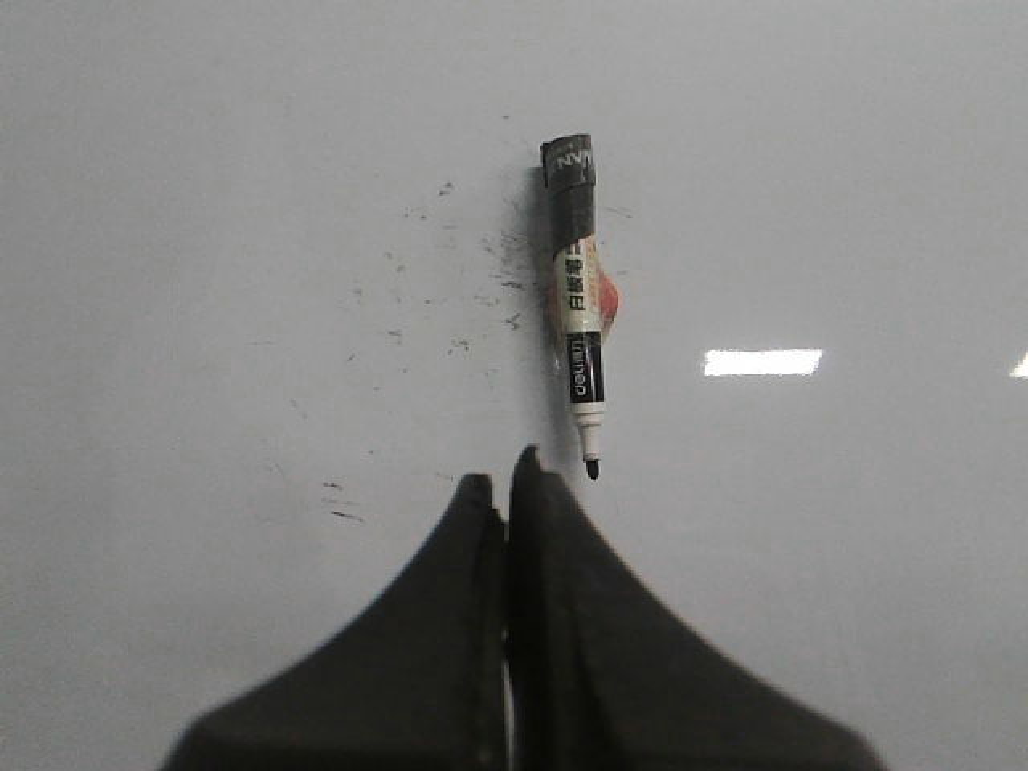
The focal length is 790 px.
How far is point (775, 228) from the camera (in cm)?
34.2
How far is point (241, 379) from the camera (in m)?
0.330
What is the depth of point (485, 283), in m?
0.337
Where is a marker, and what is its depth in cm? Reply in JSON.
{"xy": [569, 172], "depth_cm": 31.3}
